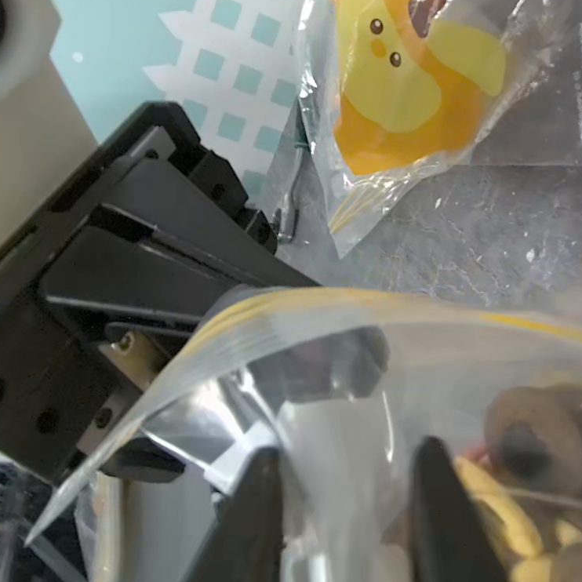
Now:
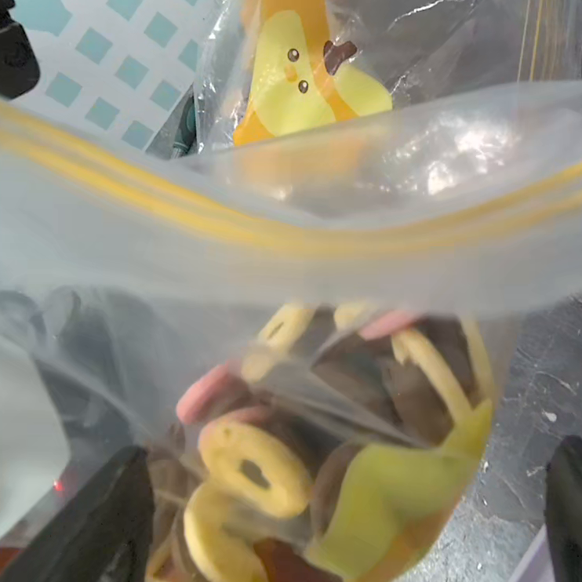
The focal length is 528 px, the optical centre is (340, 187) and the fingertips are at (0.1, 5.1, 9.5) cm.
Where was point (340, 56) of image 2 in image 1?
[428, 12]
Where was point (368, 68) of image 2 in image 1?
[469, 15]
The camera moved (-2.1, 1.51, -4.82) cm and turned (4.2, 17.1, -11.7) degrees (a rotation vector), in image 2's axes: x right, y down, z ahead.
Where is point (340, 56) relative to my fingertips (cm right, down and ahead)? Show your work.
In image 1: (428, 12)
Lens distortion: small
With the camera's turn undone = (428, 12) rotated by (-4.2, -17.1, 11.7) degrees = (299, 61)
Shift in x = 299 - 340 = -41 px
Pixels from centre = 299 - 340 = -41 px
Depth = (focal length × move right - pixels from centre × move ahead) / shift = (528 × (-2.1) - (-41) × (-4.82)) / (-41) = (-1108.8 - 197.62) / (-41) = -1306.42 / (-41) = 31.9 cm
Right of the camera ≈ 0.0 cm
Down from the camera ≈ -7.4 cm
Offset = (right, down, depth) - fingertips = (0.0, -7.4, 31.9) - (0.1, 5.1, 9.5) = (-0.1, -12.5, 22.4) cm
Is that point where the fingertips would close? no
